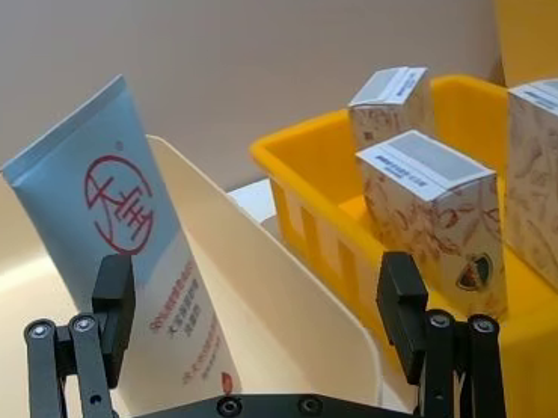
the spot at 418,73 depth value	37.9 cm
the spot at 269,326 z distance from camera	34.1 cm
depth to the spot at 303,402	13.2 cm
the spot at 389,73 or the spot at 389,403 in front	the spot at 389,403
